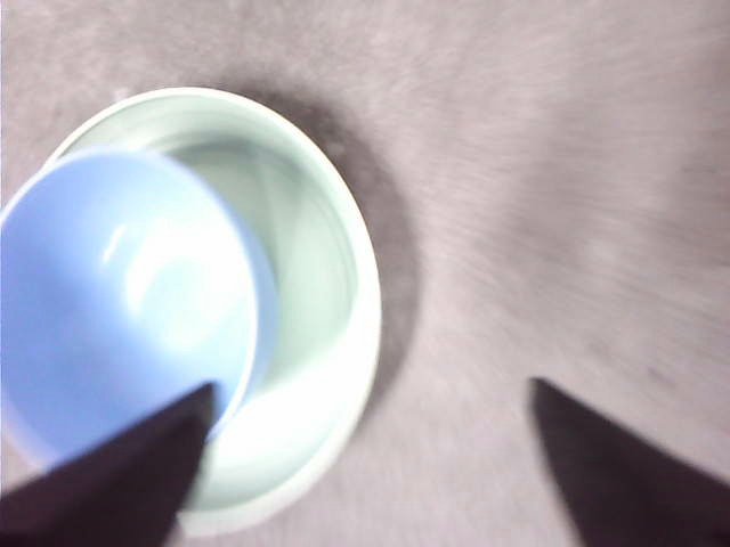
The distance between the camera and point (439, 67) comes out to 215 mm.
Relative to the camera, point (714, 340) sits at a depth of 189 mm.
Point (625, 298) appears at a camera distance of 196 mm.
